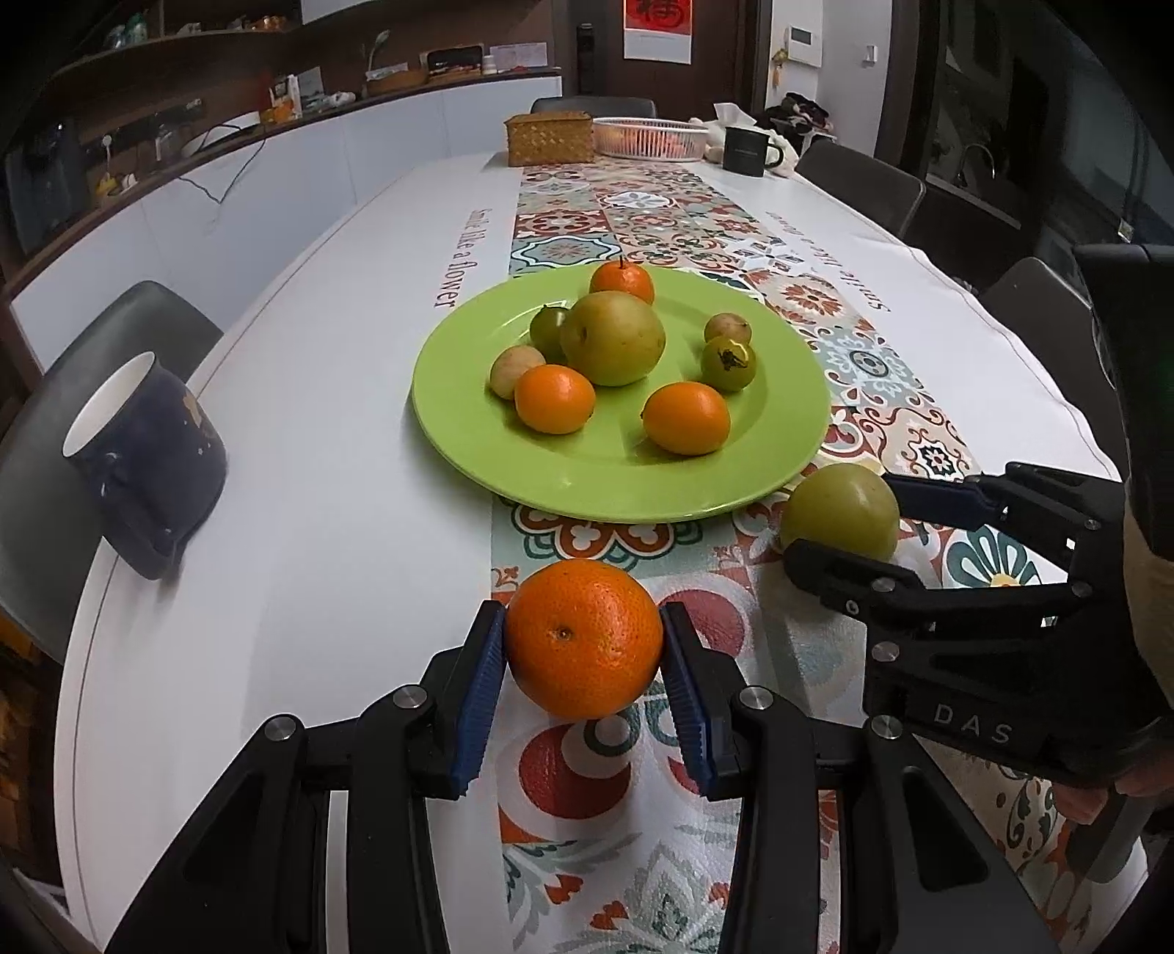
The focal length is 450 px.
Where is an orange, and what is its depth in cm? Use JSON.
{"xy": [584, 637], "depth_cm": 10.4}
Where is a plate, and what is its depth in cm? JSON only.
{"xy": [588, 485], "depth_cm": 17.6}
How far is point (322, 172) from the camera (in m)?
1.100
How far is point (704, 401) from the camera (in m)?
0.180
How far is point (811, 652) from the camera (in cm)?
14.7
